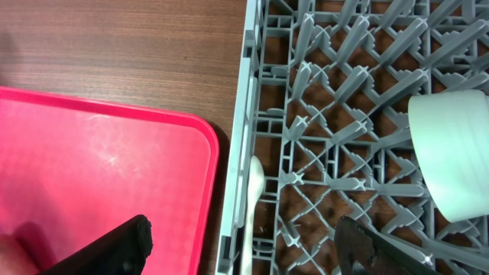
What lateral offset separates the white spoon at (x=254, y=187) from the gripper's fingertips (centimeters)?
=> Should be 1.2 centimeters right.
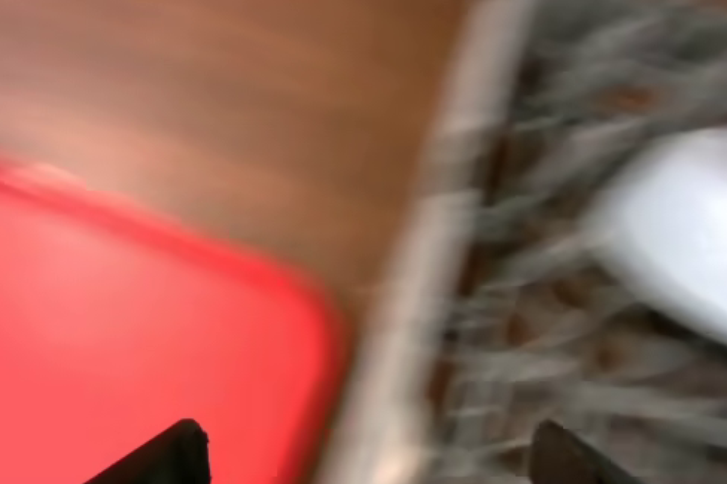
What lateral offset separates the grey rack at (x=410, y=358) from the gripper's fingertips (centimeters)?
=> Should be 2.2 centimeters right.
